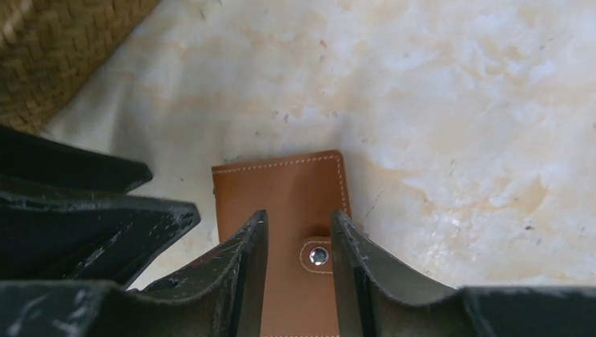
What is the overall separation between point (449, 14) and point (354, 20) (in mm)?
50

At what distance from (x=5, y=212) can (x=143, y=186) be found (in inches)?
4.26

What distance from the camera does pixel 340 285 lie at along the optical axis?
107mm

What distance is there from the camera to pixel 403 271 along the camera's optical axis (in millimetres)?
82

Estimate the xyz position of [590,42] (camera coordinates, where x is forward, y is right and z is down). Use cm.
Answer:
(16.5, 14.6, -6.3)

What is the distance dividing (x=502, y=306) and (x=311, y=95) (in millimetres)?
173

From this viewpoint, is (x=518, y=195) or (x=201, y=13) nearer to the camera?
(x=518, y=195)

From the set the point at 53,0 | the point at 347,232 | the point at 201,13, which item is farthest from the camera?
the point at 201,13

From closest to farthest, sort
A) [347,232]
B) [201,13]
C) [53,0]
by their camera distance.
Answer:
[347,232]
[53,0]
[201,13]

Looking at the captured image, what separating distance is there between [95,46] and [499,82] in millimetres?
220

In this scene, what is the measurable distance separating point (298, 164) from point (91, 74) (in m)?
0.148

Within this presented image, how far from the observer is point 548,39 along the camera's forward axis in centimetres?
16.9

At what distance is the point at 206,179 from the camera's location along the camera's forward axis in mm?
214

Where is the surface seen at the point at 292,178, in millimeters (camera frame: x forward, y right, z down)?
(187, -3, 5)

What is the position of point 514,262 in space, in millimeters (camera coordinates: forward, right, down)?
(183, 118, 51)

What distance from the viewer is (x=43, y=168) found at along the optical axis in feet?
0.572

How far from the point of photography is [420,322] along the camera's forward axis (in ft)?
0.144

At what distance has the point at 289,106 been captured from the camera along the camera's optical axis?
0.199m

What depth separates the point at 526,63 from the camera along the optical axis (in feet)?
0.565

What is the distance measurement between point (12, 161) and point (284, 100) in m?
0.136

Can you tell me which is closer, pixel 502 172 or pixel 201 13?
pixel 502 172

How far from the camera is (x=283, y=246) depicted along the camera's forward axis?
0.627 ft

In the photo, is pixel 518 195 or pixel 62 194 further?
pixel 518 195
